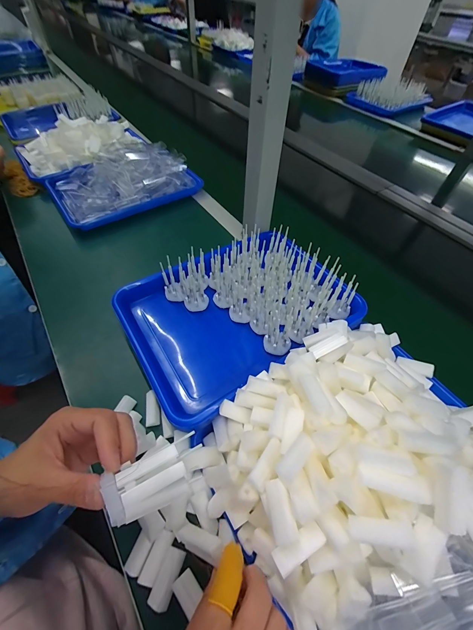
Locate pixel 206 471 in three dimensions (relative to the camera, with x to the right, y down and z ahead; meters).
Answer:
(-0.033, 0.169, 0.293)

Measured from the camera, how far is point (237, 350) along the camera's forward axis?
1.309ft

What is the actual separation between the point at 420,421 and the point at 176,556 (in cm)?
28.7

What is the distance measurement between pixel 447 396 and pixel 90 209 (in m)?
0.75

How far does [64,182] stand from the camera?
2.241 feet

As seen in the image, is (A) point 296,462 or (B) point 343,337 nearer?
(A) point 296,462

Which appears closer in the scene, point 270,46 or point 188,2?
point 270,46

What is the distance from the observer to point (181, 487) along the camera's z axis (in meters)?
0.20

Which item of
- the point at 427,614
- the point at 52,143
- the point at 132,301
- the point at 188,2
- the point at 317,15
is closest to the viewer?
the point at 427,614

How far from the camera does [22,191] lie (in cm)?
68.2

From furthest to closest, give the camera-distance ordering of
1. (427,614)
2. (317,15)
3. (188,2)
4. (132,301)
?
(188,2) → (317,15) → (132,301) → (427,614)

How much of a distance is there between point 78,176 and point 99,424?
0.71 m

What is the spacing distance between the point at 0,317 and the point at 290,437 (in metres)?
0.83

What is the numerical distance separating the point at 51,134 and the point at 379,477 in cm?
104.7

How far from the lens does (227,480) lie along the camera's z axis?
26.7 centimetres

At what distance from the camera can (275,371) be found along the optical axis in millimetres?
321

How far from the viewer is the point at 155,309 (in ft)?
1.44

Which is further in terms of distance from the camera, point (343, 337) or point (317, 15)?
point (317, 15)

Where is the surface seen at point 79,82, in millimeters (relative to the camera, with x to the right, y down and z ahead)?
(-696, -1032, 1207)

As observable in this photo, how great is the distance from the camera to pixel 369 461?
9.01 inches

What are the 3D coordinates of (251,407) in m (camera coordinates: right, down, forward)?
(0.017, 0.104, 0.306)

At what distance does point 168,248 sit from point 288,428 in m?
0.54

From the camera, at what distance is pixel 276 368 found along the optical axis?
321mm
